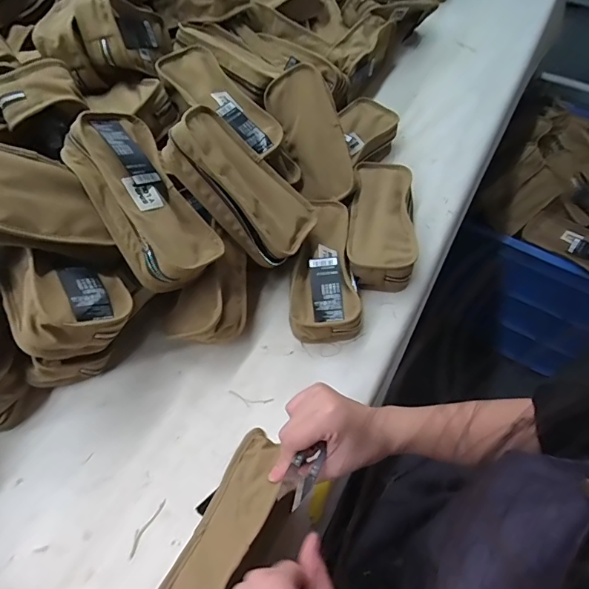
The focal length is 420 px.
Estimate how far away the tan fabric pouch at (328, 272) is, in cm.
54.8
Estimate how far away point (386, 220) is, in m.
0.56
